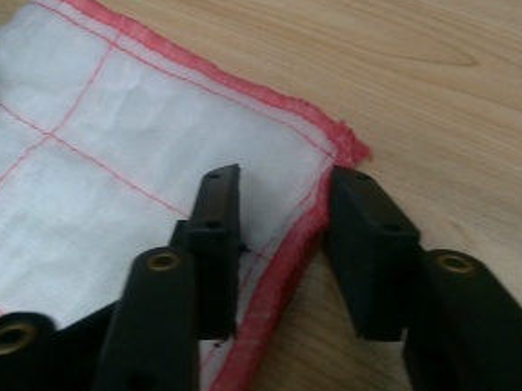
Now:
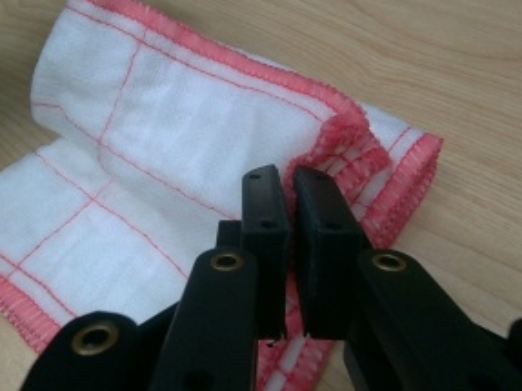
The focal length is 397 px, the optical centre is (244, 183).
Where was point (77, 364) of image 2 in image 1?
on the gripper
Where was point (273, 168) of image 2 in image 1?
moved
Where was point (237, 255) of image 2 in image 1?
on the gripper
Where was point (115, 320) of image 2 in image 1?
on the gripper
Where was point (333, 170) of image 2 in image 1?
moved
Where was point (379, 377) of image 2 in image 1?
on the gripper
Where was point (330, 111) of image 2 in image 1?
moved
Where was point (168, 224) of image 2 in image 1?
moved
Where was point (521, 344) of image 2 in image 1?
on the gripper
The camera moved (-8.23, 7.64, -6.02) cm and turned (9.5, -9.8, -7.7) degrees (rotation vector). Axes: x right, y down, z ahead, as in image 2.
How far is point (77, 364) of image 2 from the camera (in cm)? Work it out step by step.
Same point in image 1: it moves with the camera, so can't triangulate
Estimated depth ≈ 5.2 cm
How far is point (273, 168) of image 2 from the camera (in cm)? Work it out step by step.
Same point in image 1: it moved, so can't triangulate
Estimated depth ≈ 9.8 cm
